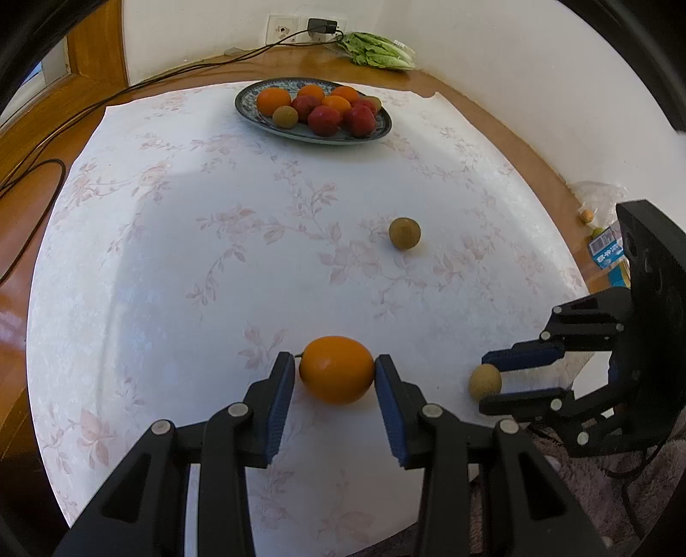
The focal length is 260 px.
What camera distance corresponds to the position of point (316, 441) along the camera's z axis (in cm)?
12.0

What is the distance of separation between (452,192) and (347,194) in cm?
12.6

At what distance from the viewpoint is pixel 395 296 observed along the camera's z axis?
0.556 ft

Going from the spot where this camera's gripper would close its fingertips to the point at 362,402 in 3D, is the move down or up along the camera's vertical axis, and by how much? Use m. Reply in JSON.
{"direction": "down", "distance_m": 0.025}

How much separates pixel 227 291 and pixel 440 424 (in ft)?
0.42

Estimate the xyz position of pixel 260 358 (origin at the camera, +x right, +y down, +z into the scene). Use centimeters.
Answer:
(-3.7, 3.5, 13.3)

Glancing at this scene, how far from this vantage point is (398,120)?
0.30 metres

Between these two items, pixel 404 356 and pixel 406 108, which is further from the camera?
pixel 406 108

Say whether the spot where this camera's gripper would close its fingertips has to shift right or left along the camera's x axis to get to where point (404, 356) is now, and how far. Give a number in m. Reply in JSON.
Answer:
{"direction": "right", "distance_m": 0.045}

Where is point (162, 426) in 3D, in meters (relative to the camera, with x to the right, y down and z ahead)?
(-0.053, 0.042, 0.062)

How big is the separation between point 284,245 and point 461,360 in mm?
142

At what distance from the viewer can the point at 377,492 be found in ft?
0.37

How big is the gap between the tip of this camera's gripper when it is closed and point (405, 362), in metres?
0.05

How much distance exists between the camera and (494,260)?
21.3 centimetres

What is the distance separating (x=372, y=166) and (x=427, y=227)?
81 millimetres

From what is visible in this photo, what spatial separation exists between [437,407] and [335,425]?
0.07 meters

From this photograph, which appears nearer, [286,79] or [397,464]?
[397,464]

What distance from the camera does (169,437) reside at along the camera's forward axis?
0.06m

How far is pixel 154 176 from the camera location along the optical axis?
6.66 inches

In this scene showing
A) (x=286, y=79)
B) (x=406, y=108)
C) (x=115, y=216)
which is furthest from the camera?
(x=406, y=108)

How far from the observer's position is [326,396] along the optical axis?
0.363 feet

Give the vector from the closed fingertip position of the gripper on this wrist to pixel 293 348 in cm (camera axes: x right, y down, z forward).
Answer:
(-2.1, -0.5, 0.9)

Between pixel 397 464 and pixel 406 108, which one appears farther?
pixel 406 108

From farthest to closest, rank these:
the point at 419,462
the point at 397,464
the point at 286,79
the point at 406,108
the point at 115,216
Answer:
the point at 406,108 → the point at 286,79 → the point at 115,216 → the point at 397,464 → the point at 419,462

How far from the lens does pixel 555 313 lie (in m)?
0.14

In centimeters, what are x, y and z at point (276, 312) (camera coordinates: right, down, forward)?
(-3.1, 1.1, 14.7)

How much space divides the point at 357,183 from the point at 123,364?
218mm
